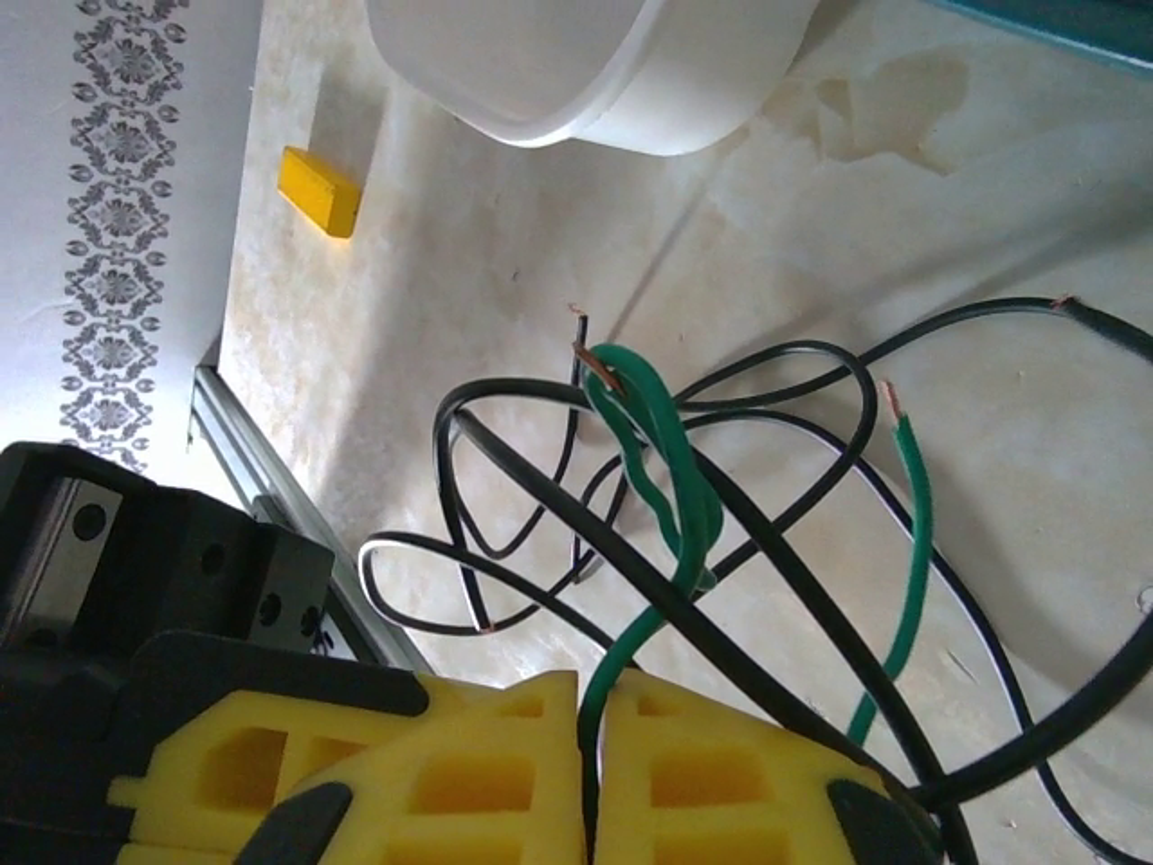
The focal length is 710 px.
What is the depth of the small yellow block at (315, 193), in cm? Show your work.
True size ~ 3.1 cm
Opposite edges: (303, 211), (334, 169)
Apparent size = sqrt((334 - 303)**2 + (211 - 169)**2) = 52 px
Distance from the camera = focal length * true size / apparent size = 710 * 3.1 / 52 = 42.3 cm
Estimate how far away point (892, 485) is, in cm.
17.8
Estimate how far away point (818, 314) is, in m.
0.192
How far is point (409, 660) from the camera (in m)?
0.368
